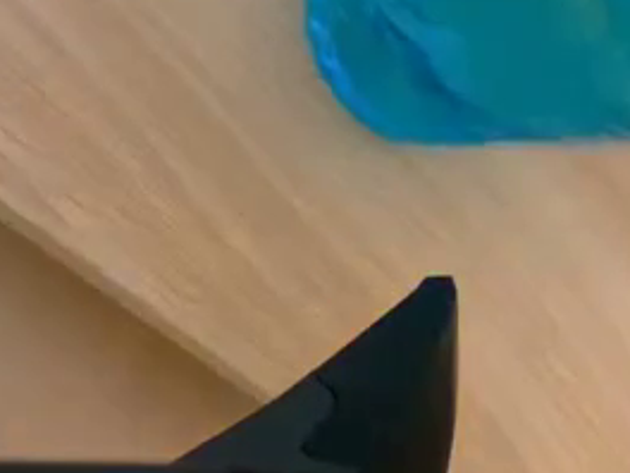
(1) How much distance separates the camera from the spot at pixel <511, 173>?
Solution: 0.196 m.
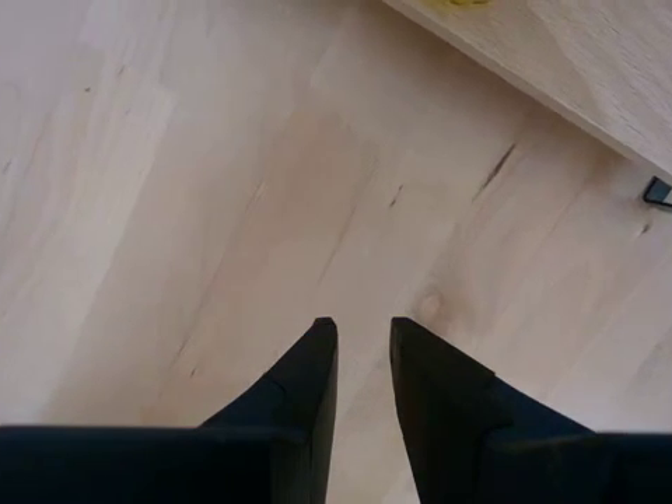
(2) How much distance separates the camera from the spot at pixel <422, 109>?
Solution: 0.207 m.
